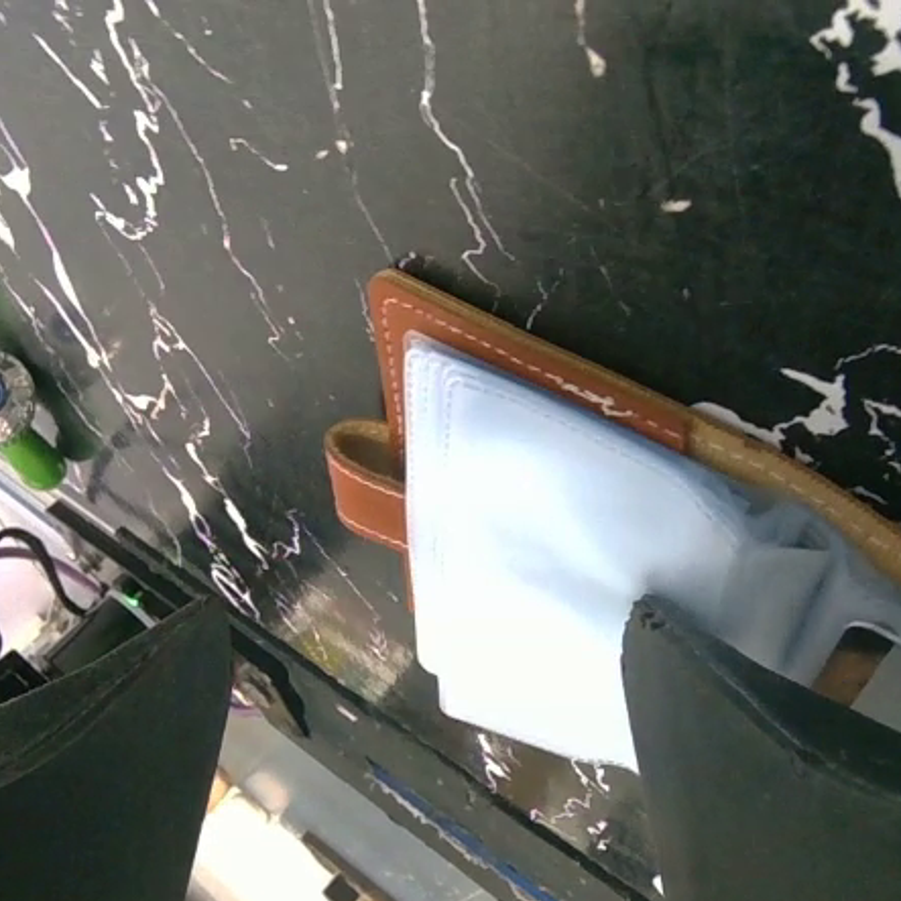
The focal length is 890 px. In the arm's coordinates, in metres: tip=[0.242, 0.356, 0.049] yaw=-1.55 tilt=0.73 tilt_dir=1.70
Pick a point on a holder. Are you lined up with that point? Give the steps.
Holder: pixel (550, 550)
Spot straight below the gripper: (487, 547)
Error right in the picture ≈ 0.010 m
Error up in the picture ≈ 0.008 m
Picture right, in the arm's axes = (cos(yaw), sin(yaw)) = (cos(-1.55), sin(-1.55)) = (0.021, -1.000)
Picture up, in the arm's axes = (-sin(yaw), cos(yaw)) = (1.000, 0.021)
Move = error right × picture right + error up × picture up = 0.010 × (0.021, -1.000) + 0.008 × (1.000, 0.021) = (0.008, -0.010) m
New position = tip + move = (0.242, 0.356) + (0.008, -0.010) = (0.250, 0.346) m
Length of the move = √(0.008² + (-0.010)²) = 0.013 m
Lined up (within 0.02 m)? 0.013 < 0.02, so yes
